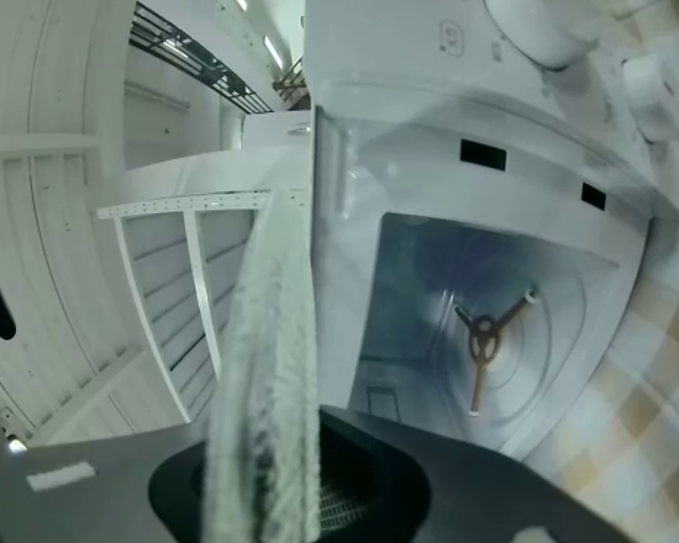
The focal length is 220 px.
range to the surface at (135, 308) (cm) = 137.8
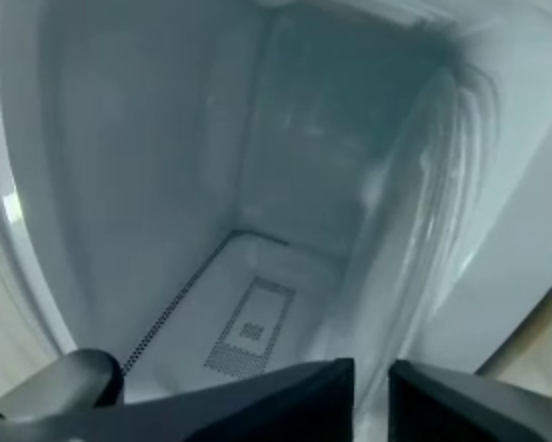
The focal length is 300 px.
range to the surface at (535, 239) (cm) = 5.7
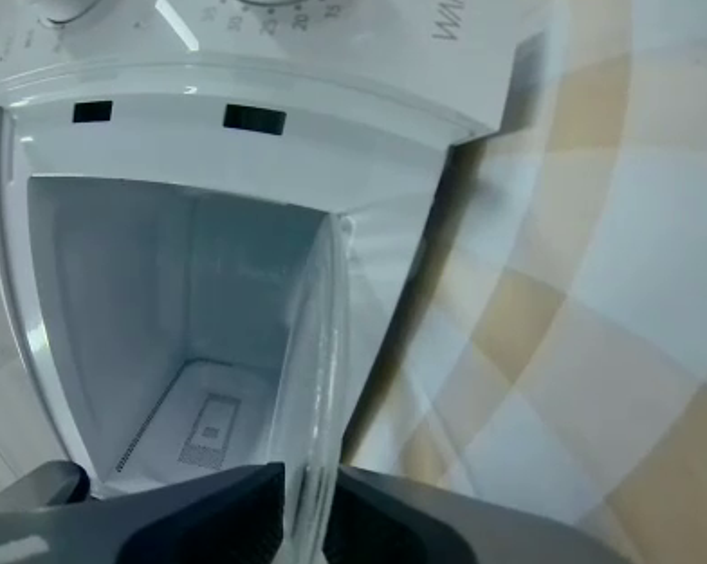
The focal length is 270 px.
range to the surface at (525, 453) (cm) = 6.3
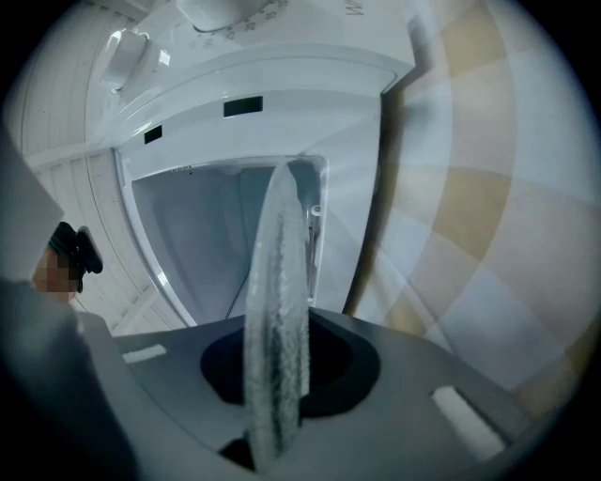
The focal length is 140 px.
range to the surface at (184, 138) (cm) = 6.9
